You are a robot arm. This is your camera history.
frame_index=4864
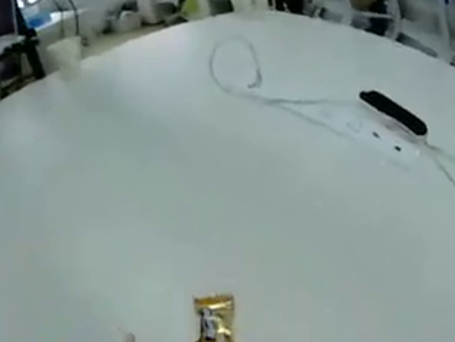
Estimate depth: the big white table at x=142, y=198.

28.2 cm

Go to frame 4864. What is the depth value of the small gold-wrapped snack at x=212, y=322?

18.3 cm

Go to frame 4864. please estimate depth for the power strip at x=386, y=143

34.2 cm

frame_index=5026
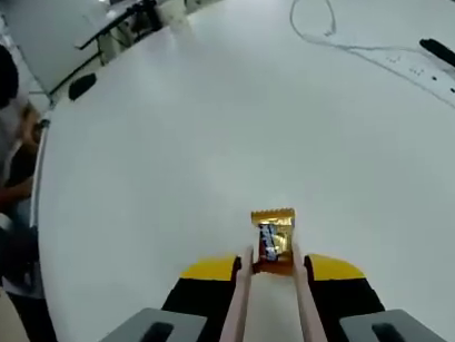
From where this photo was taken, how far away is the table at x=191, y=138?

27.8 cm

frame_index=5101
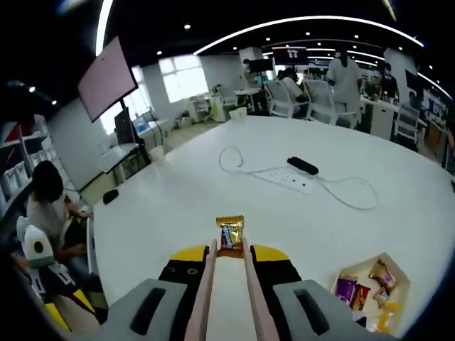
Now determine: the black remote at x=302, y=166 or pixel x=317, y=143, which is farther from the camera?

Pixel x=317, y=143

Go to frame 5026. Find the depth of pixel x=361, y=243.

15.4 cm

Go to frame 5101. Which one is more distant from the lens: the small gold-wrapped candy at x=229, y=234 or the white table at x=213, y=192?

The white table

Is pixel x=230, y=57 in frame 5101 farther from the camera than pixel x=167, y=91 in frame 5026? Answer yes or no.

Yes

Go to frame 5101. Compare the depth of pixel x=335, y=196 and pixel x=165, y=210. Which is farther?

Pixel x=165, y=210

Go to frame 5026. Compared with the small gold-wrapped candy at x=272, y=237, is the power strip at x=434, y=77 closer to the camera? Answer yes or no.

No

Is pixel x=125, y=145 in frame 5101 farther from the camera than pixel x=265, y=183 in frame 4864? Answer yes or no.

Yes

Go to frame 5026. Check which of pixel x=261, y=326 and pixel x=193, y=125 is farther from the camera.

Pixel x=193, y=125

